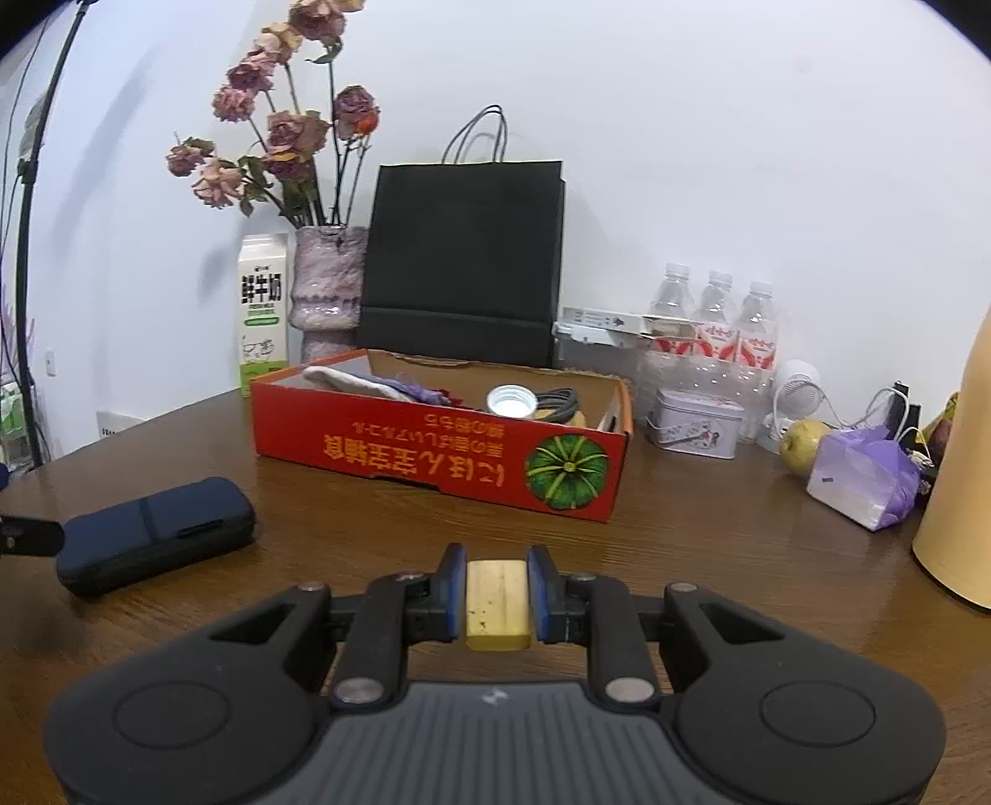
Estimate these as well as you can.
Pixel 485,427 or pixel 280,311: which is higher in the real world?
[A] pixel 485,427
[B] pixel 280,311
[B] pixel 280,311
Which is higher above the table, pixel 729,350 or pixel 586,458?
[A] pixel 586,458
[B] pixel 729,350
[B] pixel 729,350
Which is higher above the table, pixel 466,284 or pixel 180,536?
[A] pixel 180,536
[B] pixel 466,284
[B] pixel 466,284
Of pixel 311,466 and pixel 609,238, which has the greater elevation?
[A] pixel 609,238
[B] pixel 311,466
[A] pixel 609,238
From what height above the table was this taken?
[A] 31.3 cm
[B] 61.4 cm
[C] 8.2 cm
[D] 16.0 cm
[D] 16.0 cm
